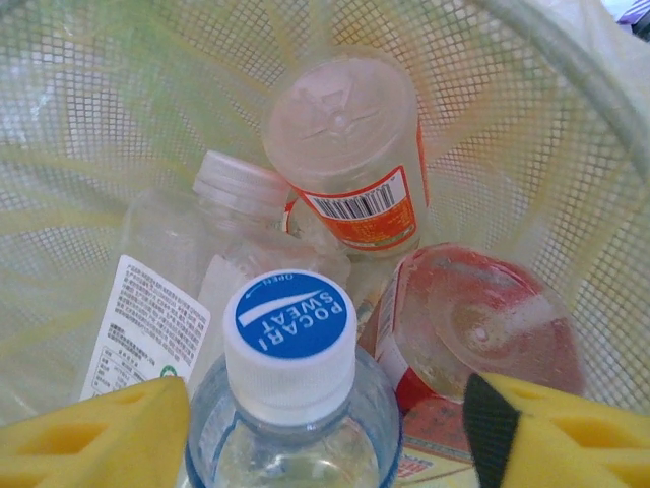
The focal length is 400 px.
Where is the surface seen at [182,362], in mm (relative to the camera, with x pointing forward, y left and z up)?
(156, 54, -46)

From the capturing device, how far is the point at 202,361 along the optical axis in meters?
0.155

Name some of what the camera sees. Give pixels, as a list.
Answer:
- blue-capped bottle (289,336)

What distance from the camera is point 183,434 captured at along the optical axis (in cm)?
9.0

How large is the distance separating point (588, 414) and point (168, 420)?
80 mm

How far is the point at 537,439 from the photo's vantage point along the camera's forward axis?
63 mm

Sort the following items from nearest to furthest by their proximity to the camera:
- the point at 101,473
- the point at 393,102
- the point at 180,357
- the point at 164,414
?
1. the point at 101,473
2. the point at 164,414
3. the point at 393,102
4. the point at 180,357

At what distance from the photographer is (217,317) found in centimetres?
15.6

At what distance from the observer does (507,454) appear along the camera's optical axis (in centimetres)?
7.3

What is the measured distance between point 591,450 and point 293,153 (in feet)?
0.392

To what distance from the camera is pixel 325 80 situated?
0.137 metres

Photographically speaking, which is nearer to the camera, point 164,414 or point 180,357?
point 164,414

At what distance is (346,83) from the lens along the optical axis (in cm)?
13.6

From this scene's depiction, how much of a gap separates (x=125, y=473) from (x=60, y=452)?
0.59 inches

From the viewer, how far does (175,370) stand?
0.158m

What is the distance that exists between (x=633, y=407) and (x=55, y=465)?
15.3cm

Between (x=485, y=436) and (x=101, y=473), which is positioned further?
(x=485, y=436)

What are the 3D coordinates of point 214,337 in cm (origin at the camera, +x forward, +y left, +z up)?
(15.5, 4.1, -3.6)
